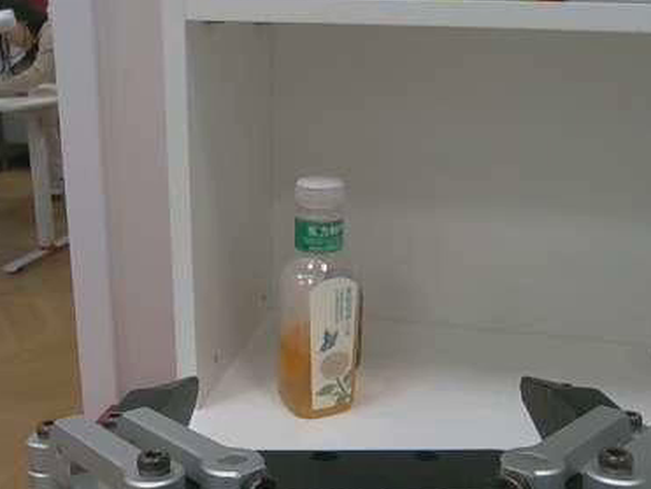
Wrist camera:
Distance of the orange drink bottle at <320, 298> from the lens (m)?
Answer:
about 0.563m
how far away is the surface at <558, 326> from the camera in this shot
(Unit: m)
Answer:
about 0.766m
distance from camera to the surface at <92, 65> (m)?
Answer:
about 0.783m
